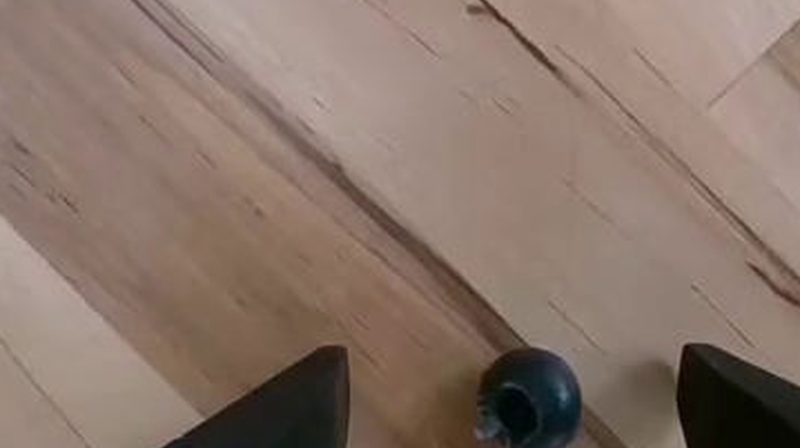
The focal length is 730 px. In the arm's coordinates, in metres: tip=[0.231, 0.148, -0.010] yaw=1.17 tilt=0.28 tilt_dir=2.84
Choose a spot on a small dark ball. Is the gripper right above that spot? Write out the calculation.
Small dark ball: pixel (529, 402)
Going straight down, the gripper lands at: (526, 374)
Offset right in the image ≈ 0.000 m
Offset up in the image ≈ -0.001 m
Image right, in the arm's axes = (cos(yaw), sin(yaw)) = (cos(1.17), sin(1.17)) = (0.390, 0.921)
Image up, in the arm's axes = (-sin(yaw), cos(yaw)) = (-0.921, 0.390)
Move = offset right * image right + offset up * image up = 0.000 * (0.390, 0.921) + (-0.001) * (-0.921, 0.390) = (0.001, 0.000) m
Goal = tip + move = (0.231, 0.148) + (0.001, 0.000) = (0.232, 0.148) m
Distance to move = sqrt(0.001^2 + 0.000^2) = 0.001 m
Lined up (within 0.02 m)? 0.001 < 0.02, so yes
